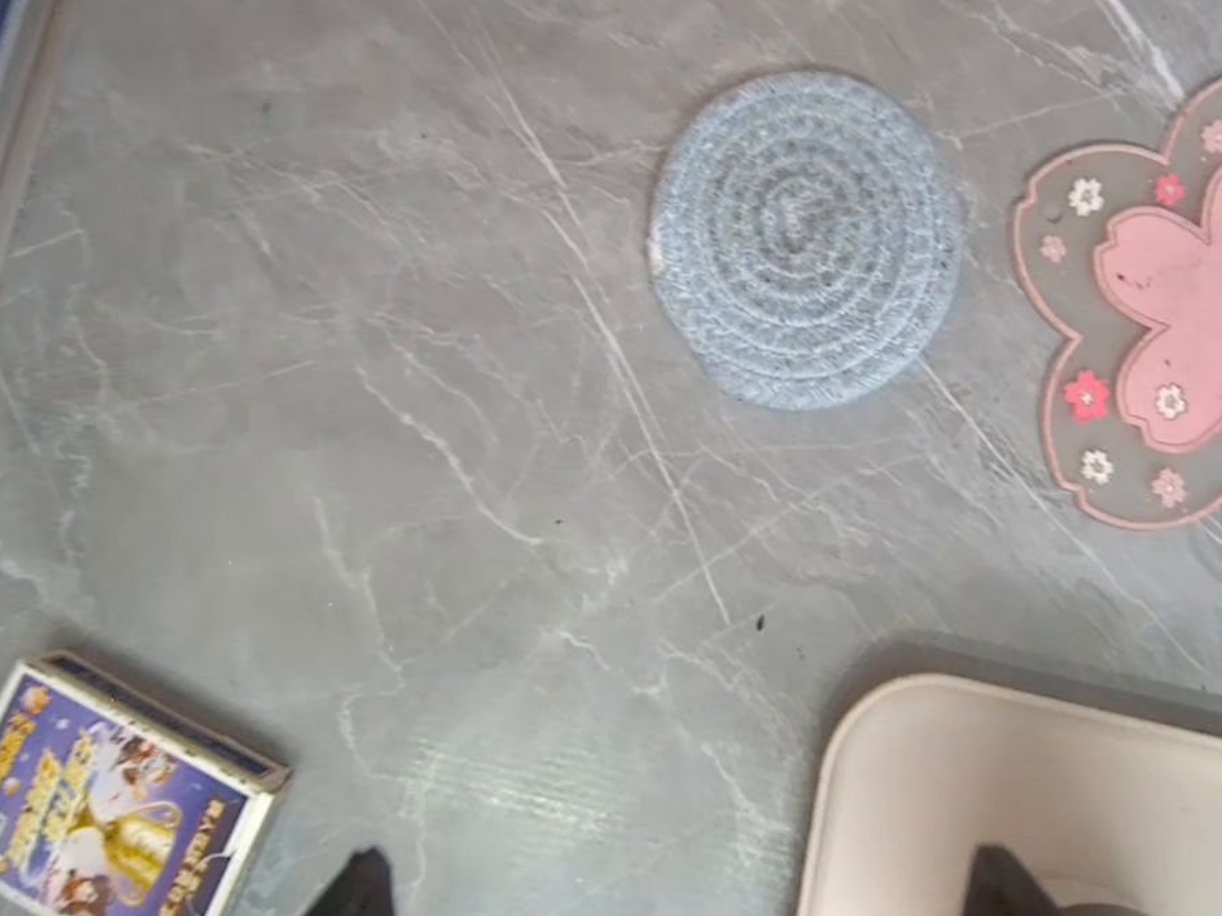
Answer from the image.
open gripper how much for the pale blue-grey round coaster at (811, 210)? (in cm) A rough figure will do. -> roughly 10 centimeters
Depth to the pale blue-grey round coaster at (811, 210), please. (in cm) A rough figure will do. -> roughly 31 centimeters
